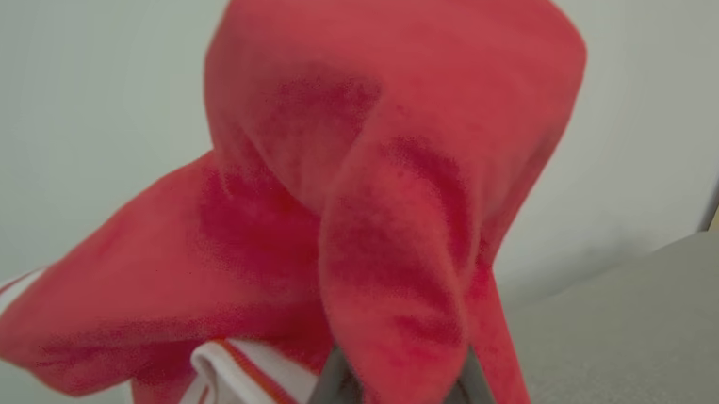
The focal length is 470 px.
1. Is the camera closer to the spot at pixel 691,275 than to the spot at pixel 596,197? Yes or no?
Yes.
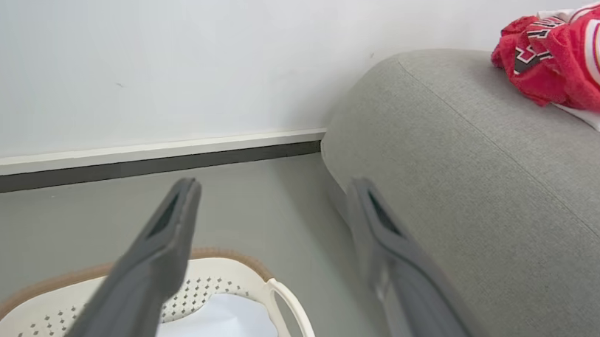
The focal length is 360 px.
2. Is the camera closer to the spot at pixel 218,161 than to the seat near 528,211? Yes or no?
No.
